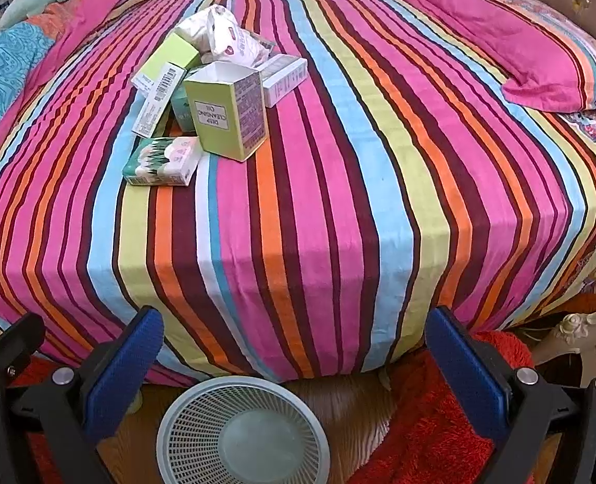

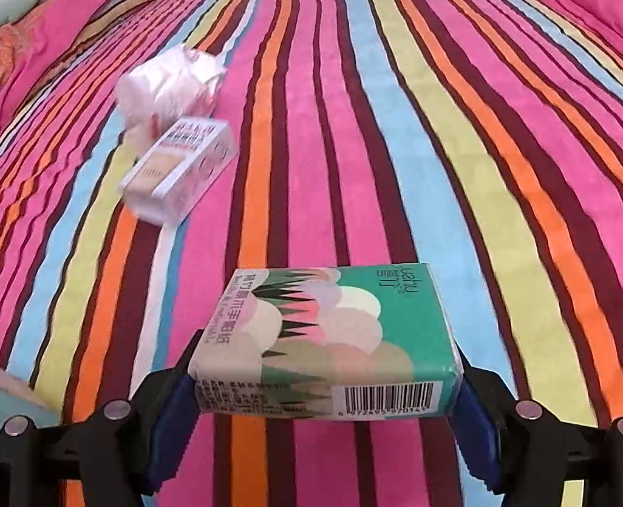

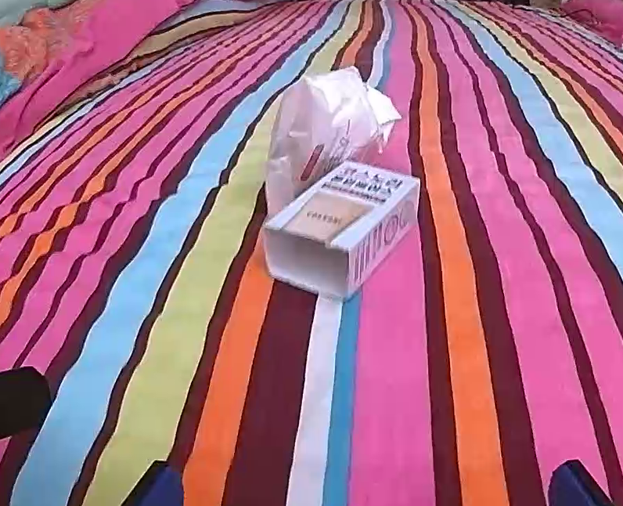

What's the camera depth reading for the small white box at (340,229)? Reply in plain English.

Along the camera's viewing axis, the small white box at (340,229) is 0.216 m out.

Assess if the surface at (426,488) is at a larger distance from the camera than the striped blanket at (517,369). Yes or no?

No

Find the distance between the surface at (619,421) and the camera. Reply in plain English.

The surface at (619,421) has a depth from the camera of 0.148 m.

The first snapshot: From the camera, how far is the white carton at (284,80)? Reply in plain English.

The camera is separated from the white carton at (284,80) by 0.343 m.

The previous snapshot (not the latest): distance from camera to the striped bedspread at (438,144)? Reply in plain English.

The striped bedspread at (438,144) is at a depth of 0.237 m.

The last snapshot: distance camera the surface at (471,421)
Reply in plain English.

The estimated depth of the surface at (471,421) from the camera is 0.161 m.

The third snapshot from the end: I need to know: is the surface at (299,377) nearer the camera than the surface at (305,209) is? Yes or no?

No

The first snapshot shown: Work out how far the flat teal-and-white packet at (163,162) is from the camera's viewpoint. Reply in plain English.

As far as I can tell, the flat teal-and-white packet at (163,162) is 0.270 m from the camera.

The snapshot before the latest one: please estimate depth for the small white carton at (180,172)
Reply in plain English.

Seen from the camera, the small white carton at (180,172) lies at a depth of 0.220 m.

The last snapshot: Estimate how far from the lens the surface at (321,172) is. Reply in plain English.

The z-distance from the camera to the surface at (321,172) is 0.263 m.

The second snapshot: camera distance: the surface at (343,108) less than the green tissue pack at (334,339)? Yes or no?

No

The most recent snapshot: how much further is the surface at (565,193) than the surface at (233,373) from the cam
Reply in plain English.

The extra depth of the surface at (565,193) over the surface at (233,373) is 0.089 m.

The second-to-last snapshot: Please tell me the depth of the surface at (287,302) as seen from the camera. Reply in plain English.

The camera sees the surface at (287,302) at a depth of 0.112 m.

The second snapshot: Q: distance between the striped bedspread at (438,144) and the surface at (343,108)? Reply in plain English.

Between the striped bedspread at (438,144) and the surface at (343,108), the distance is 0.084 m.

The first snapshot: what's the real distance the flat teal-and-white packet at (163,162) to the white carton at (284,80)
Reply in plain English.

Going straight from the flat teal-and-white packet at (163,162) to the white carton at (284,80) covers 0.176 m.

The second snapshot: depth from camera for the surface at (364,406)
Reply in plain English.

The distance between the camera and the surface at (364,406) comes out to 0.090 m.

